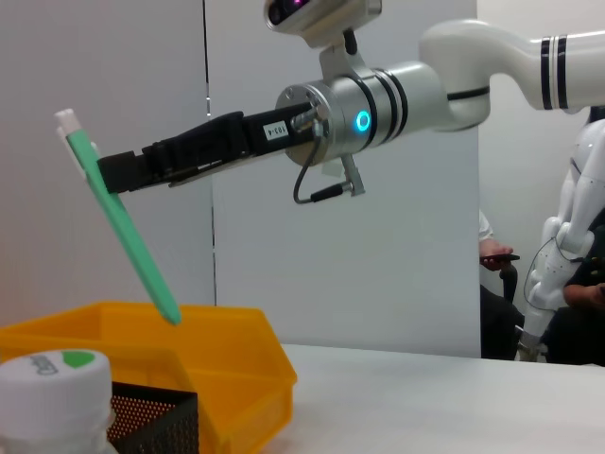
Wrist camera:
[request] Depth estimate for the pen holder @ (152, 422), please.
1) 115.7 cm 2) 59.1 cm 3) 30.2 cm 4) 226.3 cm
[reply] 3
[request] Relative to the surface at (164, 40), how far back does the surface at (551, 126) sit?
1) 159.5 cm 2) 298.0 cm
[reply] 1
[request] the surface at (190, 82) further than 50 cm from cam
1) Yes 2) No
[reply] 1
